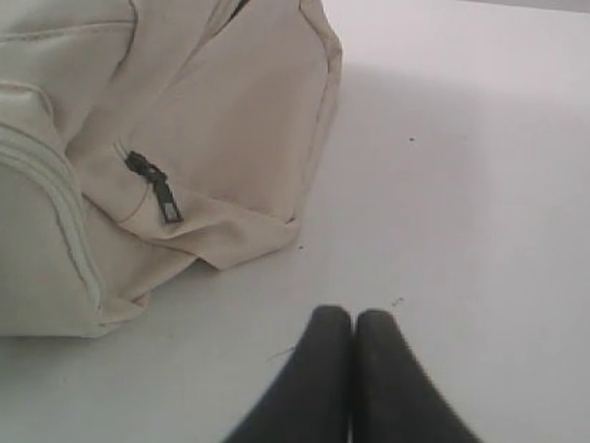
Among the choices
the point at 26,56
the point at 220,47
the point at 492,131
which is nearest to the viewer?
the point at 26,56

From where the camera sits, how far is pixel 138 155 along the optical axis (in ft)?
0.99

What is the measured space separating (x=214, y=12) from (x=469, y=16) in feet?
1.41

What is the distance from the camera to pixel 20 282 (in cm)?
27.6

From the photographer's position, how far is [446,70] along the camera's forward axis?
55.6 cm

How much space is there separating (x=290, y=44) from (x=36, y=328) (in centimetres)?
20.9

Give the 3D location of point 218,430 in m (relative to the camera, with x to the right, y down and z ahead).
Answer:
(-0.031, 0.086, 0.300)

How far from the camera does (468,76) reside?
1.798ft

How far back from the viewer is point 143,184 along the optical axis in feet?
1.01

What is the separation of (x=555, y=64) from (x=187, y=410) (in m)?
0.42

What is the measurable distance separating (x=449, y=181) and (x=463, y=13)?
28.1 cm

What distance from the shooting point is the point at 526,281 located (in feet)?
1.20

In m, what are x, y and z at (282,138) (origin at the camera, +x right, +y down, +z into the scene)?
(-0.007, -0.049, 0.413)

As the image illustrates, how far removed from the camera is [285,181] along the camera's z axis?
407mm

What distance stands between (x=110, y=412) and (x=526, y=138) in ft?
1.06

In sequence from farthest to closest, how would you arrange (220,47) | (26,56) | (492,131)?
(492,131) → (220,47) → (26,56)

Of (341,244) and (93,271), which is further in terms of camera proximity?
(341,244)

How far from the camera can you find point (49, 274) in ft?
0.90

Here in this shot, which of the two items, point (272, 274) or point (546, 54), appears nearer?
point (272, 274)

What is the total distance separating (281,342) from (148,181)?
0.318 feet

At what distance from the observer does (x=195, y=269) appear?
1.229 feet

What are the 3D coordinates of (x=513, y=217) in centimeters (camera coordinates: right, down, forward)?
(13.0, -0.2, 40.9)

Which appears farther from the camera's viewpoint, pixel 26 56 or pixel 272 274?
pixel 272 274
